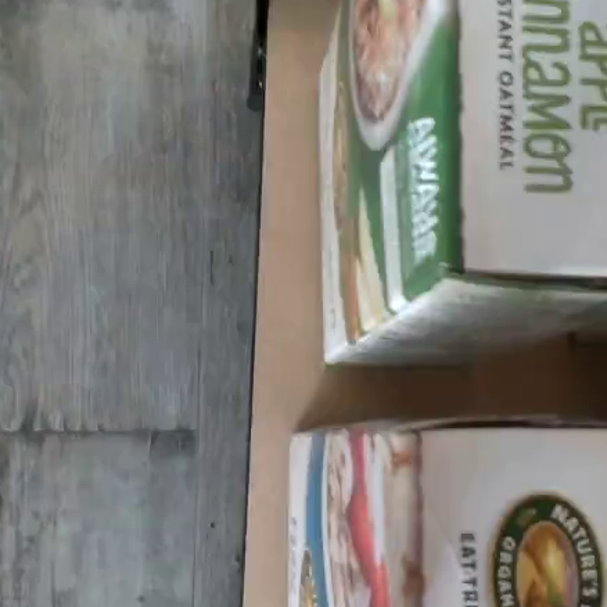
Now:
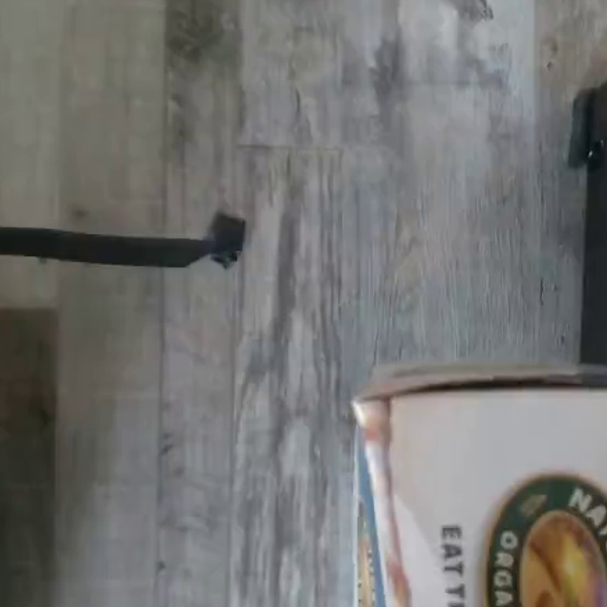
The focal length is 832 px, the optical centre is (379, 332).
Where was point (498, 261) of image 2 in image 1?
[154, 224]
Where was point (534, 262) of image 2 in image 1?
[202, 227]
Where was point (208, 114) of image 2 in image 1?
out of view
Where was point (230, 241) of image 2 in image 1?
out of view
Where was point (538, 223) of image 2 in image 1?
[209, 179]
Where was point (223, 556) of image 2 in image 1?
out of view
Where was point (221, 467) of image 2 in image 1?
out of view
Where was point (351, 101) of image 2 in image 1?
out of view
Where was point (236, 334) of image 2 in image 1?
out of view
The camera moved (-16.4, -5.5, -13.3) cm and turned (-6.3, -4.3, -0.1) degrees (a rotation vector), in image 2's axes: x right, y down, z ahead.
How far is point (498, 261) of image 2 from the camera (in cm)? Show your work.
In image 1: (154, 224)
Lens distortion: small
Without the rotation = (154, 224) rotated by (6.3, 4.3, 0.1) degrees = (216, 132)
Shift in x = 216 - 498 = -282 px
Pixels from centre = 216 - 379 = -163 px
Depth = (focal length * move right - pixels from centre * move ahead) / shift = (832 * (-16.4) - (-163) * (-13.3)) / (-282) = (-13644.8 - 2167.9) / (-282) = -15812.7 / (-282) = 56.1 cm
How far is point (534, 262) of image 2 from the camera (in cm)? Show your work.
In image 1: (202, 227)
Lens distortion: small
Without the rotation = (202, 227) rotated by (6.3, 4.3, 0.1) degrees = (264, 134)
Shift in x = 264 - 534 = -270 px
Pixels from centre = 264 - 379 = -115 px
Depth = (focal length * move right - pixels from centre * move ahead) / shift = (832 * (-16.4) - (-115) * (-13.3)) / (-270) = (-13644.8 - 1529.5) / (-270) = -15174.3 / (-270) = 56.2 cm
